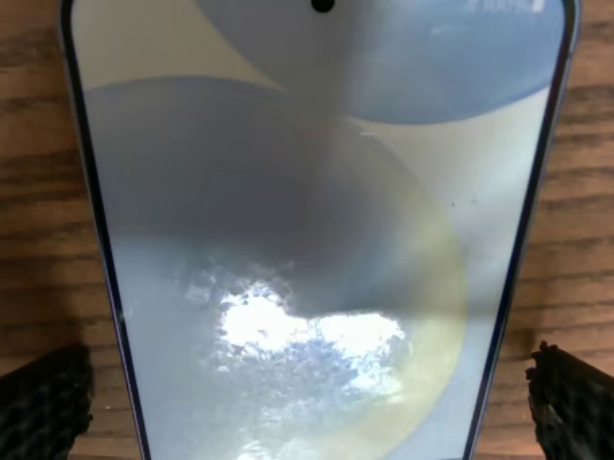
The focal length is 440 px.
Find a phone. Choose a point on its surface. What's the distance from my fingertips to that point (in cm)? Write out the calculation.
Where the fingertips would meet: at (292, 373), depth ≈ 9.5 cm
Phone: at (315, 109), depth ≈ 7.1 cm
Forward = object depth - fingertip depth = 7.1 - 9.5 = -2.4 cm
Right of the fingertips ≈ 0.4 cm
Down from the fingertips ≈ -5.1 cm
Total distance = √(forward² + right² + down²) = √((-2.4)² + 0.4² + (-5.1)²) = 5.7 cm
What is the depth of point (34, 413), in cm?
6.4
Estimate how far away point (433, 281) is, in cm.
8.5
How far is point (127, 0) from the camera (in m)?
0.065
